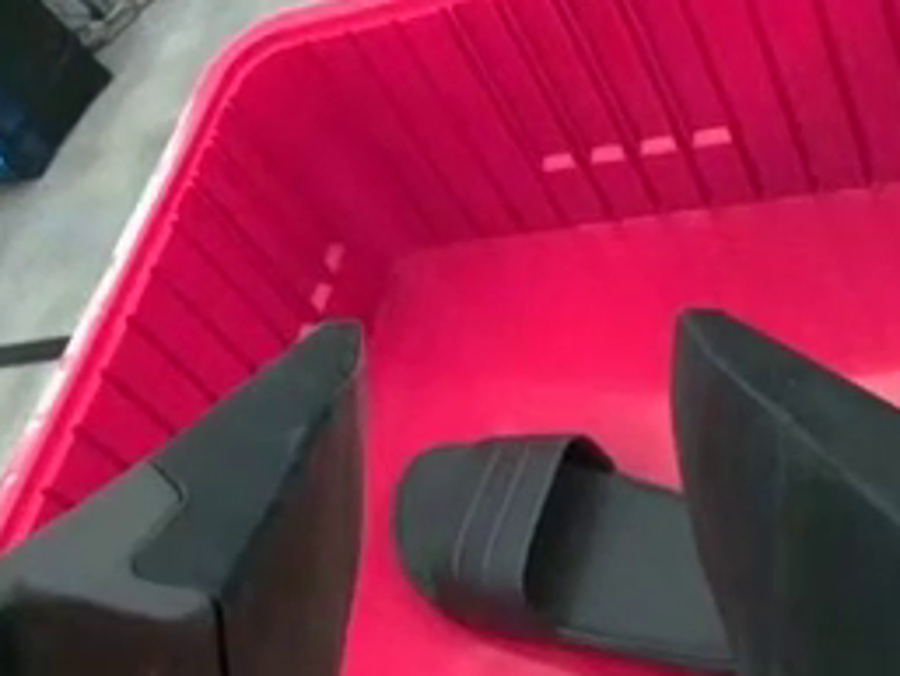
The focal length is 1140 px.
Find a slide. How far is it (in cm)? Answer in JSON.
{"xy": [576, 548], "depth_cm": 48.8}
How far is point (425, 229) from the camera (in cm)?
77.4
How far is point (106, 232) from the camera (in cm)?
294.9
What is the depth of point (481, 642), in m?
0.582
